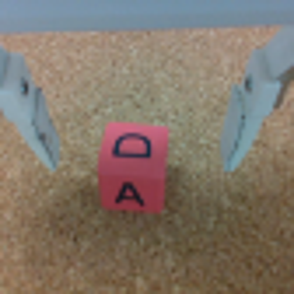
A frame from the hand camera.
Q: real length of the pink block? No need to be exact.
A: 4 cm or so.
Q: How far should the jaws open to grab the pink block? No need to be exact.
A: 3 cm
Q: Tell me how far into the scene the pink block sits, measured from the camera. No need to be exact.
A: I'd estimate 18 cm.
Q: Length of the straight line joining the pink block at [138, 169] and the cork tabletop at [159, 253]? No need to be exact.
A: About 5 cm apart.
